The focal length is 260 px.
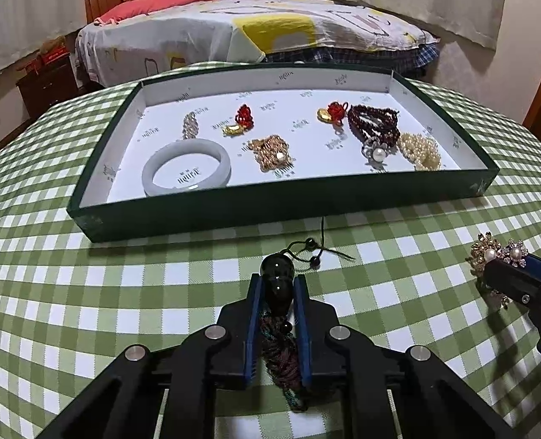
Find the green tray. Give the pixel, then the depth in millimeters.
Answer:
(287,206), 153 millimeters

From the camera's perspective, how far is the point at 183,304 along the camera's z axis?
0.13 m

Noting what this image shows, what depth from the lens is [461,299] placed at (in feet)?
0.41

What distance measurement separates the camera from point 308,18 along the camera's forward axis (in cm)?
46.8

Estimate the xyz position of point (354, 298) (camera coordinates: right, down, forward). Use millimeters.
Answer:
(45, 43, 132)

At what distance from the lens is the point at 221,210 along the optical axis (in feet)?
0.48

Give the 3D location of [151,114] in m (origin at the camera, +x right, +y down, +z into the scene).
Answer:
(-0.138, -0.120, 0.260)

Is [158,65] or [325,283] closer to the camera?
[325,283]

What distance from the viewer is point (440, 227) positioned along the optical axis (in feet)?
0.54

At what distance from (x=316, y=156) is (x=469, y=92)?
5.492 ft

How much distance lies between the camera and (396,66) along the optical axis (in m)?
0.91

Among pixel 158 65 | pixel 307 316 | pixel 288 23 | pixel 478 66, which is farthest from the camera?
pixel 478 66

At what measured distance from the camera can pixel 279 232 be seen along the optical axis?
0.523 feet

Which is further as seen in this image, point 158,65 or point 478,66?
point 478,66

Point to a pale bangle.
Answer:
(187, 167)

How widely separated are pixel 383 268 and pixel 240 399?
0.351ft

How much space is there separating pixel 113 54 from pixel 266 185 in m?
1.21

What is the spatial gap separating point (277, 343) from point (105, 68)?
151.8cm

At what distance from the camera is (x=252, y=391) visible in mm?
101

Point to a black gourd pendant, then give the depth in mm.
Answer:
(278, 278), 118 mm
